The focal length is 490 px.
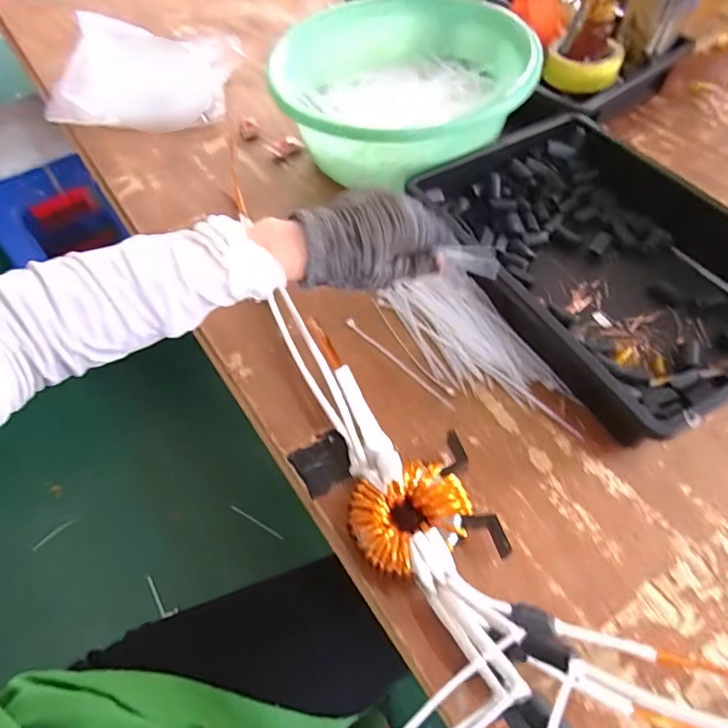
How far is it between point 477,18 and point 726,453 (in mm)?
592

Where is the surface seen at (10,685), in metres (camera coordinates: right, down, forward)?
(-0.298, 0.271, 0.392)

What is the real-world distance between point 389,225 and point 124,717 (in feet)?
1.425

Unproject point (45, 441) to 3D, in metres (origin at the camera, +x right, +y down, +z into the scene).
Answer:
(-0.815, 0.199, 1.224)

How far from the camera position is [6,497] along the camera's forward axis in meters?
1.178

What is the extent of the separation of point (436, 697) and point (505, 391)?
0.901 ft

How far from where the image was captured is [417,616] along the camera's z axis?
0.353m

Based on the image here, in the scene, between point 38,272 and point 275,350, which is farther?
point 275,350

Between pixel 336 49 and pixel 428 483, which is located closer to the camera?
pixel 428 483

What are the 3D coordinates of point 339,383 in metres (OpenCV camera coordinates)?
(-0.022, 0.018, 0.418)

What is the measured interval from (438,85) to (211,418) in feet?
3.128

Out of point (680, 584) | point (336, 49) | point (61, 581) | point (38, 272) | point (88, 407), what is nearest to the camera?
point (38, 272)

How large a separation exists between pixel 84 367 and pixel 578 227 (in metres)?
0.518

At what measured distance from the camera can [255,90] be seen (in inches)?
30.53

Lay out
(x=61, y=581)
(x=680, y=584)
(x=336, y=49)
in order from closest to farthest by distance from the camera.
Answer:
(x=680, y=584), (x=336, y=49), (x=61, y=581)

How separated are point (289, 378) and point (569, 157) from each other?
417 millimetres

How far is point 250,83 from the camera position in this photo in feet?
2.577

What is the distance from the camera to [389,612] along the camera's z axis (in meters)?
0.359

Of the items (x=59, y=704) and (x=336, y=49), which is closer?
(x=59, y=704)

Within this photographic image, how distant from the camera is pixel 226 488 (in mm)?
1250

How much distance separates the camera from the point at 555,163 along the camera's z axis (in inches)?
23.40

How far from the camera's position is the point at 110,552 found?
45.91 inches

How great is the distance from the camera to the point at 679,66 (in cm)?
77.0
